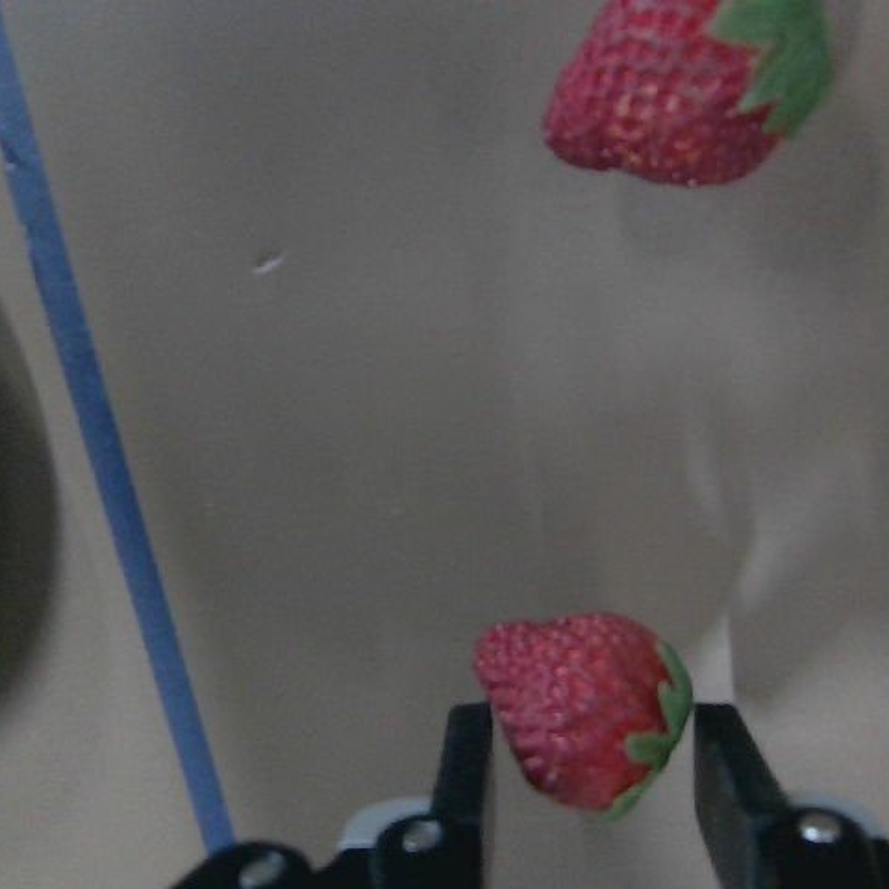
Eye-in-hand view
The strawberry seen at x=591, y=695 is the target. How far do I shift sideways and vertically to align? 1 mm to the left; 20 mm up
